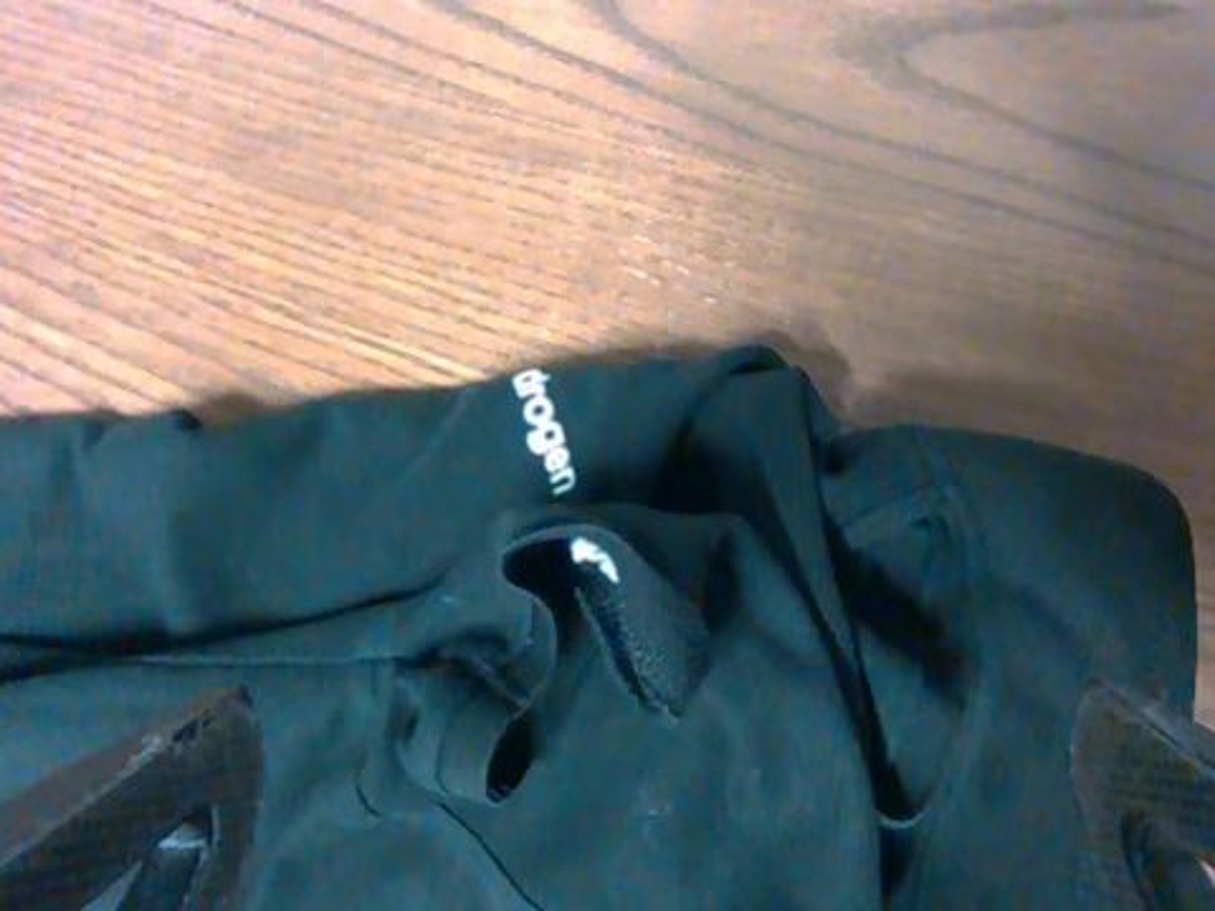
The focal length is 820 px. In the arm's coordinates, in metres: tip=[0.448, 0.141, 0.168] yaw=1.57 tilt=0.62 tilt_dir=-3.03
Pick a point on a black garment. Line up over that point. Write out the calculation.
Black garment: pixel (535, 631)
Where the gripper would land: (701, 669)
Error right in the picture ≈ -0.046 m
Error up in the picture ≈ 0.011 m
Picture right, in the arm's axes = (cos(yaw), sin(yaw)) = (cos(1.57), sin(1.57)) = (0.001, 1.000)
Picture up, in the arm's axes = (-sin(yaw), cos(yaw)) = (-1.000, 0.001)
Move = error right * picture right + error up * picture up = -0.046 * (0.001, 1.000) + 0.011 * (-1.000, 0.001) = (-0.011, -0.046) m
Goal = tip + move = (0.448, 0.141) + (-0.011, -0.046) = (0.437, 0.095) m
Distance to move = sqrt((-0.011)^2 + (-0.046)^2) = 0.047 m
Already lined up (within 0.02 m)? 0.047 >= 0.02, so no
